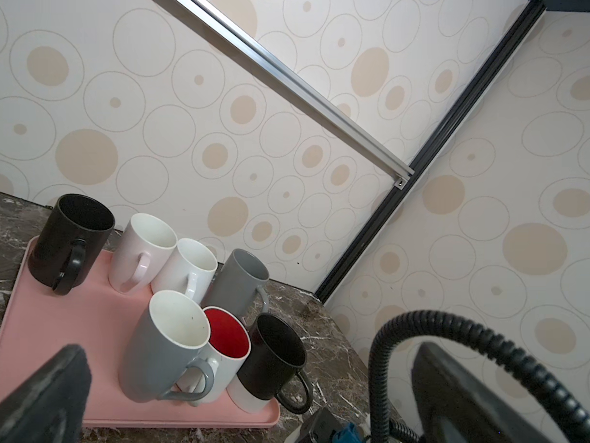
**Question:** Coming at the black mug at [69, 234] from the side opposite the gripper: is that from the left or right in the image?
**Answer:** left

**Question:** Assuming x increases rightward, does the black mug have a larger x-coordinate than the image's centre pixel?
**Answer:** no

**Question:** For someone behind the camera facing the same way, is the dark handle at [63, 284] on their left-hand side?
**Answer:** yes

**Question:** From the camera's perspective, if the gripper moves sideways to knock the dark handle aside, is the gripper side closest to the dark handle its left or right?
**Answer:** left

